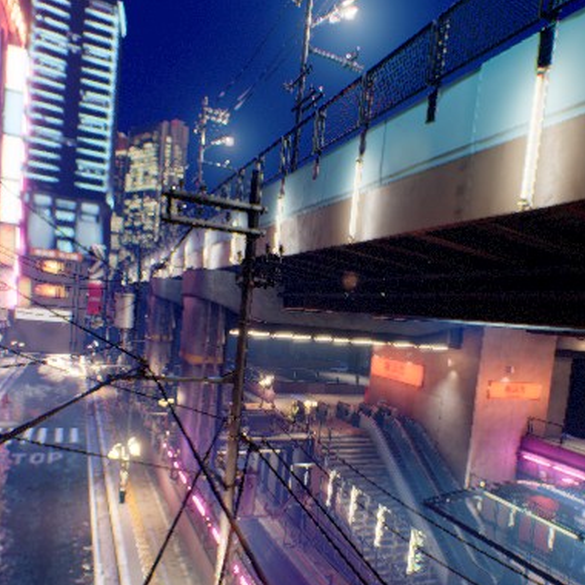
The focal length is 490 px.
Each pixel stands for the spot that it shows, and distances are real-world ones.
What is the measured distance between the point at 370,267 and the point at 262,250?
421 cm

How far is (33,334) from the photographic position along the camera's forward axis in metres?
63.6

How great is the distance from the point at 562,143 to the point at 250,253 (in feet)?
17.2

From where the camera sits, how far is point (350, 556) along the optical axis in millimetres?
24799

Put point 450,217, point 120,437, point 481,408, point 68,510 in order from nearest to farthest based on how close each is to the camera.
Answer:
point 450,217 < point 68,510 < point 120,437 < point 481,408

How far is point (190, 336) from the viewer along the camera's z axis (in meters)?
24.4

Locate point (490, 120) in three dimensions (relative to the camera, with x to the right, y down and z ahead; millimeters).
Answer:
(3186, -2691, 8134)

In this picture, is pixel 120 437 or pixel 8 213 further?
pixel 8 213

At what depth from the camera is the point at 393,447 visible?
3184cm

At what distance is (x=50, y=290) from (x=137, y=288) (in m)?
47.4

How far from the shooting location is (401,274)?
15.8m

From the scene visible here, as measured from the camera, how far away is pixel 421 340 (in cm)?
2990

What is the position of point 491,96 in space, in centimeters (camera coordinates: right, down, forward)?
(321, -308, 818)

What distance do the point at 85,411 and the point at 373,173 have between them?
28409 mm

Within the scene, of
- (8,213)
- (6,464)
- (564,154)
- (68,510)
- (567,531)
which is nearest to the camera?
(564,154)

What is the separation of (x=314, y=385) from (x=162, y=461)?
28.6 m

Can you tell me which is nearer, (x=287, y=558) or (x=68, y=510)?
(x=68, y=510)

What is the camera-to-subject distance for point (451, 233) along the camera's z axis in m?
10.4

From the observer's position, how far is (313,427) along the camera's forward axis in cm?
3209

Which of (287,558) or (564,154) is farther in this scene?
(287,558)

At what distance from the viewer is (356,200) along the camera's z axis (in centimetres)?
1187

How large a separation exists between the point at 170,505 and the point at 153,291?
22019mm

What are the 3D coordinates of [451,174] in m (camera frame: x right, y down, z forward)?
(2.83, -2.03, 8.89)
